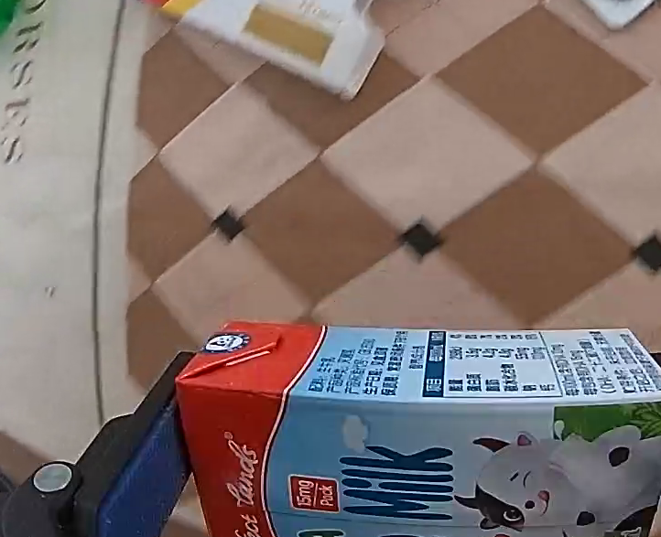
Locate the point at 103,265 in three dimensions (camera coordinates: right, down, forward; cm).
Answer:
(-11.3, 0.1, 26.6)

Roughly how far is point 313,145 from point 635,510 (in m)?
0.179

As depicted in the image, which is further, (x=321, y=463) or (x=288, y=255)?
(x=288, y=255)

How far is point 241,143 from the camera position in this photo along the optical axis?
0.781ft

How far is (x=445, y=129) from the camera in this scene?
0.203m

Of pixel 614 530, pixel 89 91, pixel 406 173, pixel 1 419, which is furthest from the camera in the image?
pixel 1 419

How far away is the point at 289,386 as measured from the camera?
0.100m

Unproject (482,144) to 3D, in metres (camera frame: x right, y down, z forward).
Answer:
(0.055, -0.045, 0.197)

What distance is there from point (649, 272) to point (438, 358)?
11.4 cm

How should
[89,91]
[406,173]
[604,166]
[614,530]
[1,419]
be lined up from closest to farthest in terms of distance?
[614,530]
[604,166]
[406,173]
[89,91]
[1,419]

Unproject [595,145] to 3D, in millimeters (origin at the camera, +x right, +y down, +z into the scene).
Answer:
(93, -42, 181)

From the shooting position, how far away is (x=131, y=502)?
0.081 metres

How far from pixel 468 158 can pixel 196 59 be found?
13.5 centimetres

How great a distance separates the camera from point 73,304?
0.907 feet

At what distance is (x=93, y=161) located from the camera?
0.269 m

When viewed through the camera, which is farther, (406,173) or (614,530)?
(406,173)

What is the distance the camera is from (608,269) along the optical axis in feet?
0.597

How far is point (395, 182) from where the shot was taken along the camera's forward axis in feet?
0.695

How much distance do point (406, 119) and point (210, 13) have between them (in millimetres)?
108

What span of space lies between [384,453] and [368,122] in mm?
150

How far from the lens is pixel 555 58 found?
184 millimetres

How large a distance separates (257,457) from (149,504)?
0.023 m

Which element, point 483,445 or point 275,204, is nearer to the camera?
point 483,445
